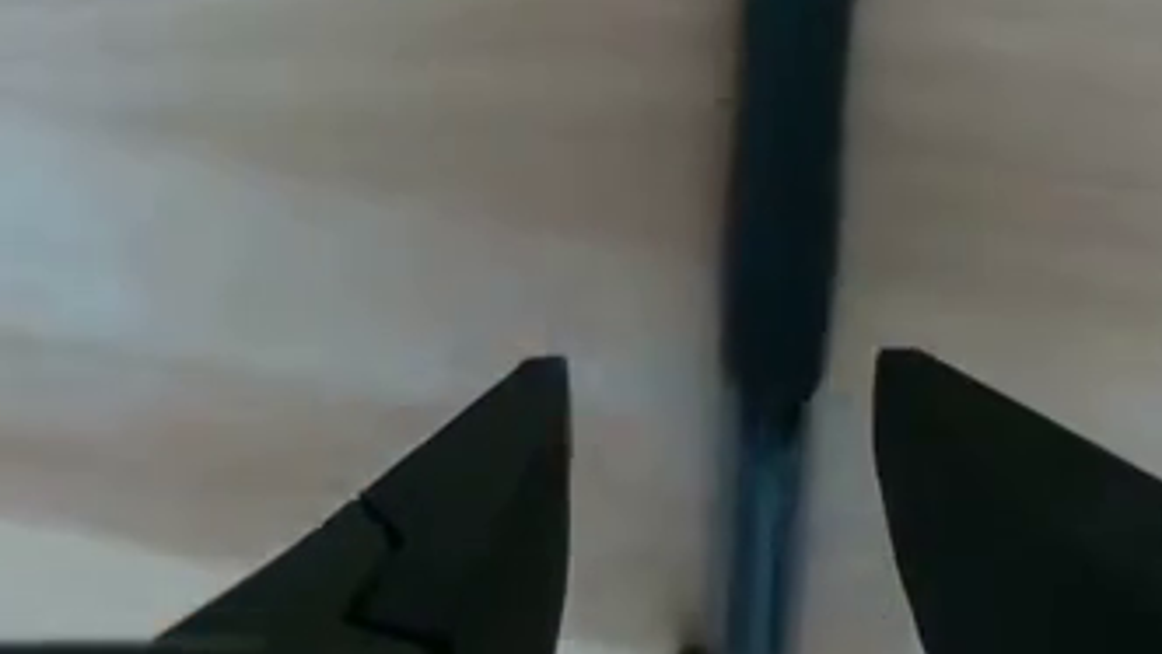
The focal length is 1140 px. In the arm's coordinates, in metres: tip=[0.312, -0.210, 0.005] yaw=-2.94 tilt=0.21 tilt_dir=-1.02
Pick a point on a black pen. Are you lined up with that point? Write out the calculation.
Black pen: pixel (782, 215)
Going straight down, the gripper lands at: (714, 358)
Offset right in the picture ≈ 0.007 m
Offset up in the picture ≈ 0.016 m
Picture right, in the arm's axes = (cos(yaw), sin(yaw)) = (cos(-2.94), sin(-2.94)) = (-0.980, -0.200)
Picture up, in the arm's axes = (-sin(yaw), cos(yaw)) = (0.200, -0.980)
Move = offset right × picture right + offset up × picture up = 0.007 × (-0.980, -0.200) + 0.016 × (0.200, -0.980) = (-0.004, -0.017) m
New position = tip + move = (0.312, -0.210) + (-0.004, -0.017) = (0.308, -0.227) m
Length of the move = √((-0.004)² + (-0.017)²) = 0.017 m
Lined up (within 0.02 m)? 0.017 < 0.02, so yes
